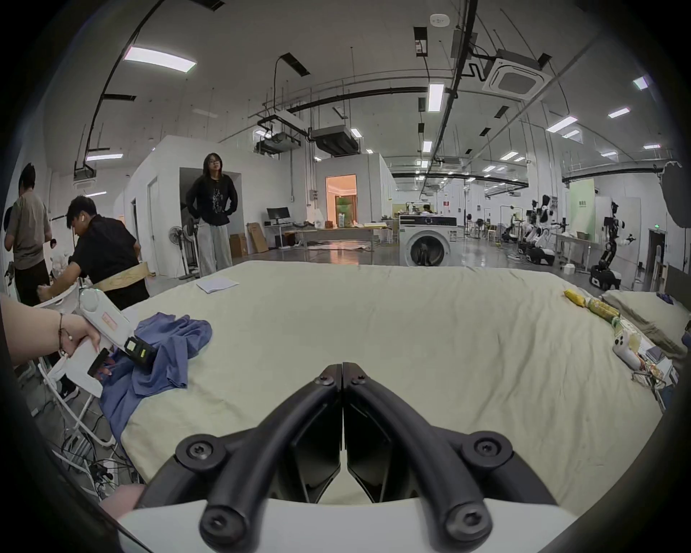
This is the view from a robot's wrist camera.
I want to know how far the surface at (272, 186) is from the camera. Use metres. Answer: 5.93 metres
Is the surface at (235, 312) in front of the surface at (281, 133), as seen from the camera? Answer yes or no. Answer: yes
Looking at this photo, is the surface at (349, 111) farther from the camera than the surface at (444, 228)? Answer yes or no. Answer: yes
